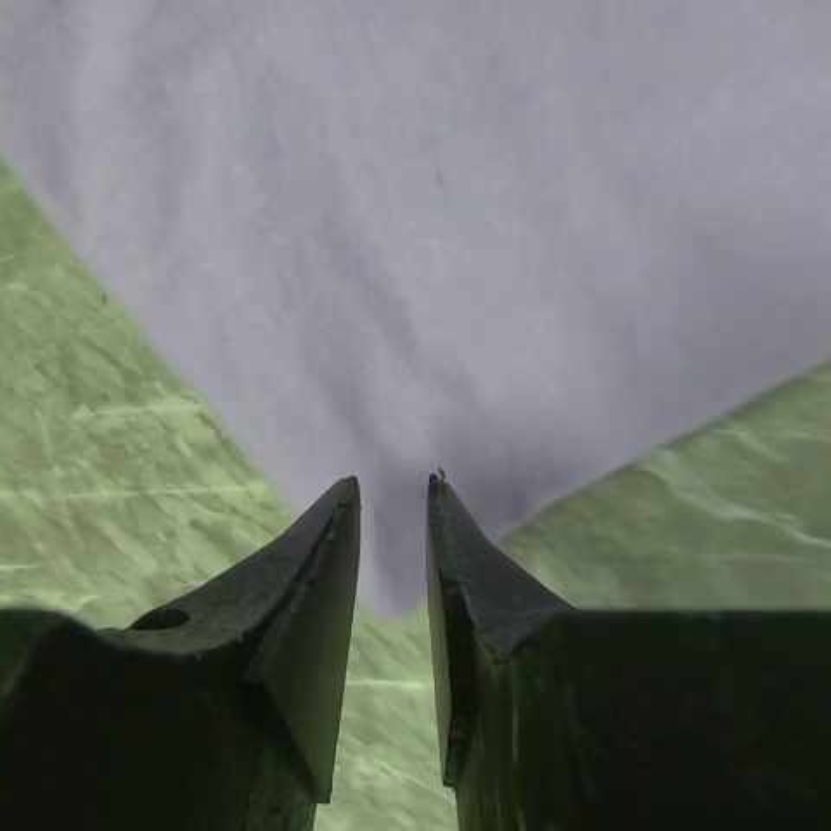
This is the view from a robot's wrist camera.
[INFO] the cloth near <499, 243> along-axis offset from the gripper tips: 2.1 inches
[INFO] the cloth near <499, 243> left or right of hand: right
